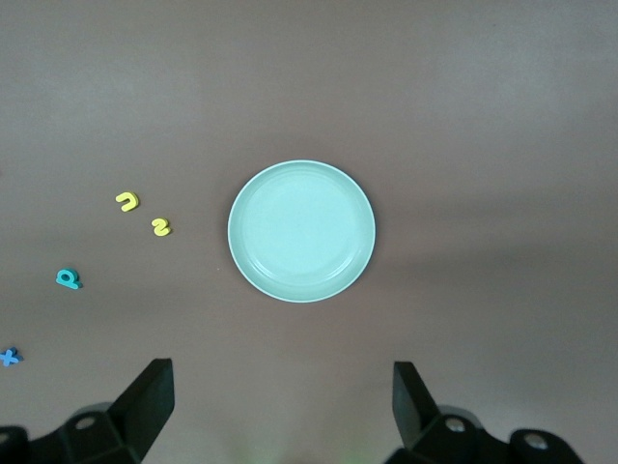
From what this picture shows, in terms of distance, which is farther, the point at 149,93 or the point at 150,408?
the point at 149,93

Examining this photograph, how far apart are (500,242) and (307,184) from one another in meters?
0.292

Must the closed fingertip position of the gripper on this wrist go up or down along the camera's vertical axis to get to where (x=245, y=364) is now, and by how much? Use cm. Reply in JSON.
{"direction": "down", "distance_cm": 14.4}

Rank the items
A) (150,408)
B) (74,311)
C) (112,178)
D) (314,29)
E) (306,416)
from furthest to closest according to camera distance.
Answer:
(306,416) > (74,311) > (112,178) > (314,29) > (150,408)

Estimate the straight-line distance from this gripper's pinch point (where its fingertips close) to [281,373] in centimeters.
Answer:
45.1

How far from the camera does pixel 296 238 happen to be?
0.526 meters

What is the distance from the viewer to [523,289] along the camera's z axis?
557 millimetres

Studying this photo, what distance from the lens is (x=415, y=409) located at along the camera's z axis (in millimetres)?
116

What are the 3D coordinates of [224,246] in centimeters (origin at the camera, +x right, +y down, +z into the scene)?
(-12.3, 1.8, 53.1)

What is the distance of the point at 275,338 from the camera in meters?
0.569

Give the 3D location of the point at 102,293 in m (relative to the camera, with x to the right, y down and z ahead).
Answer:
(-0.306, 0.088, 0.545)

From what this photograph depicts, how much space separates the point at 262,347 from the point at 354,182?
0.288 m

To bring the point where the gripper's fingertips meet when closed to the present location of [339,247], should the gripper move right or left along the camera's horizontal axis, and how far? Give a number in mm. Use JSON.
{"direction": "right", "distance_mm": 50}

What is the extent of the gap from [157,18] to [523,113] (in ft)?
1.597

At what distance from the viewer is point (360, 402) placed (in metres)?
0.600

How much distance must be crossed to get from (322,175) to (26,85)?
0.395 meters

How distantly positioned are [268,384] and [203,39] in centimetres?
50.2

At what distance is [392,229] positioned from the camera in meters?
0.530

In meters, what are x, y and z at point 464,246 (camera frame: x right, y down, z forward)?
(0.222, 0.019, 0.539)

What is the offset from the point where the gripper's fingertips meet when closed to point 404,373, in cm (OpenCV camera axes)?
(4.4, -0.9, -2.9)

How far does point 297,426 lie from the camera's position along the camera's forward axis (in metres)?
0.610

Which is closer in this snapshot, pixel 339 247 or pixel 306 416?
pixel 339 247

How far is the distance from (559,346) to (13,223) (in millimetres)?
831

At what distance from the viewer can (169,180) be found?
1.662 feet

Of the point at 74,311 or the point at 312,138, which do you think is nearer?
the point at 312,138

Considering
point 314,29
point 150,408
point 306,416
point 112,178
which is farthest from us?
point 306,416

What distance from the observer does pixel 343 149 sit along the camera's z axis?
50.1 cm
